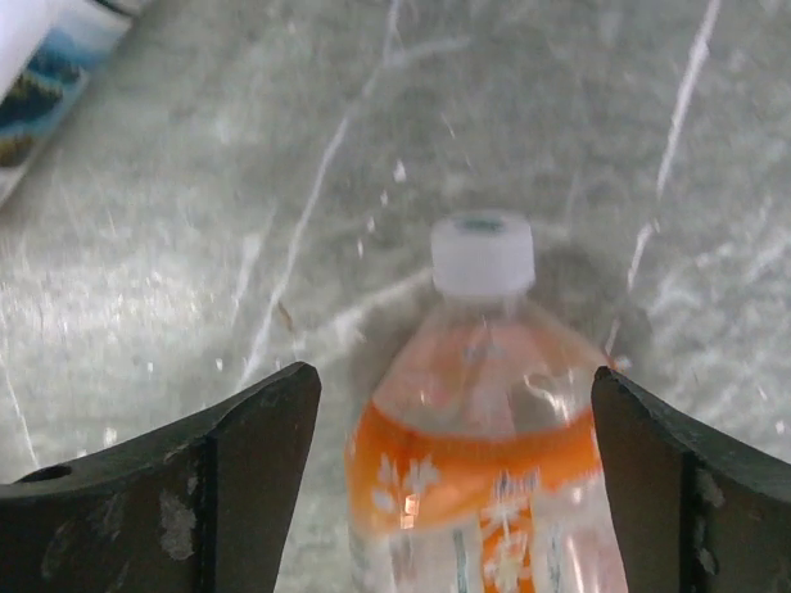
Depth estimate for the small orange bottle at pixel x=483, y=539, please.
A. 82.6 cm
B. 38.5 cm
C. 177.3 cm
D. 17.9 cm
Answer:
D. 17.9 cm
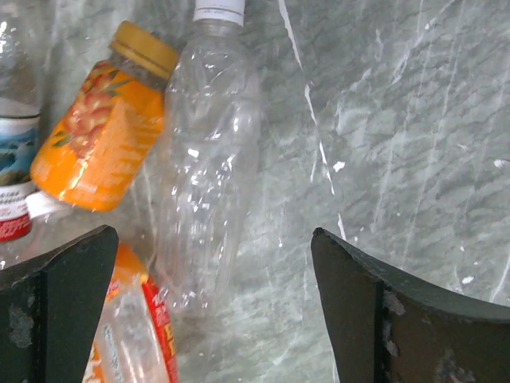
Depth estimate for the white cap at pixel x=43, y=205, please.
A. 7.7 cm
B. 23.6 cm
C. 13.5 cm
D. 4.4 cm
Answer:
B. 23.6 cm
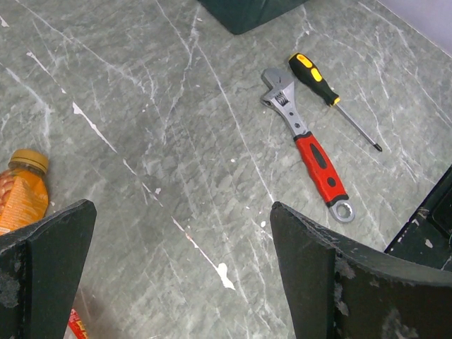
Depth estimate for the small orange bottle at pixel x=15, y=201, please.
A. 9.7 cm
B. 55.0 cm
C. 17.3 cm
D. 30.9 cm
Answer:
D. 30.9 cm
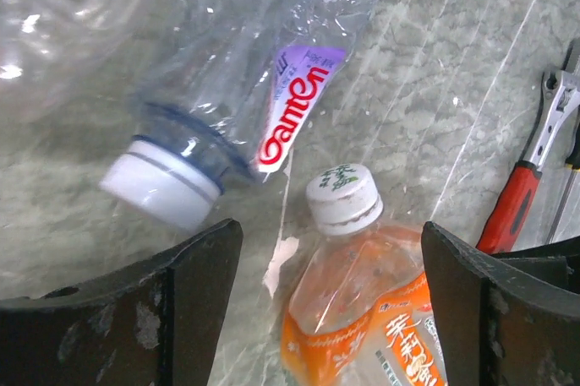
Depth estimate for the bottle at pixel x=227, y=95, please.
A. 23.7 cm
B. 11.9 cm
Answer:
B. 11.9 cm
